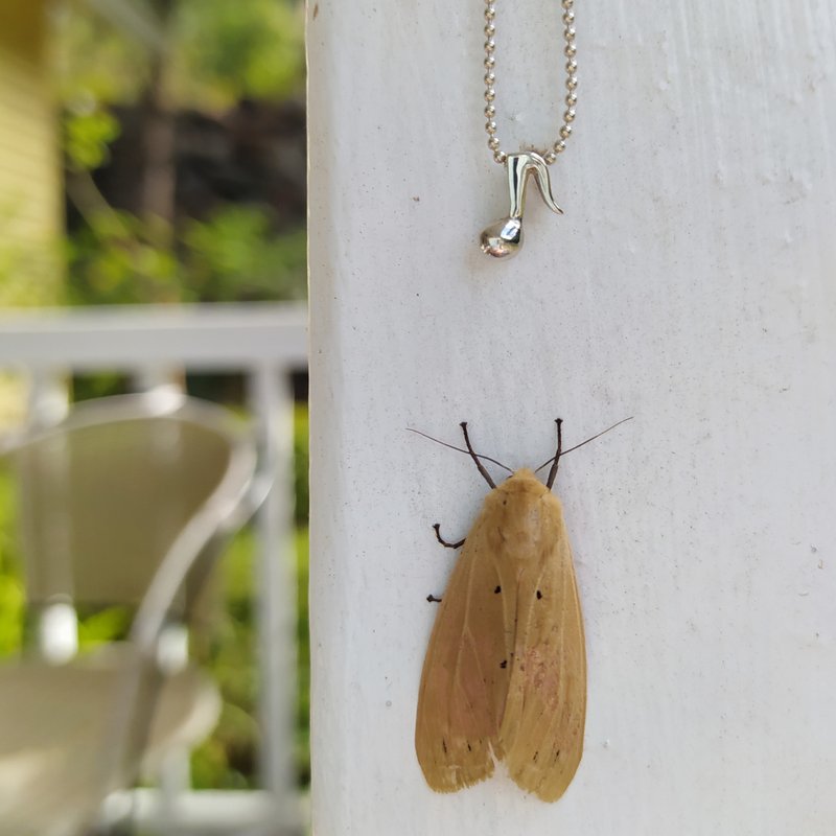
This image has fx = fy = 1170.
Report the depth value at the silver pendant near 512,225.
10.5 centimetres

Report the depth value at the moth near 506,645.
10.7 centimetres

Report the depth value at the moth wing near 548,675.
10.7 centimetres

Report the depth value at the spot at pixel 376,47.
10.9 centimetres

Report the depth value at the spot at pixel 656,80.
10.7 centimetres

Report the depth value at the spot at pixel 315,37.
11.0 centimetres

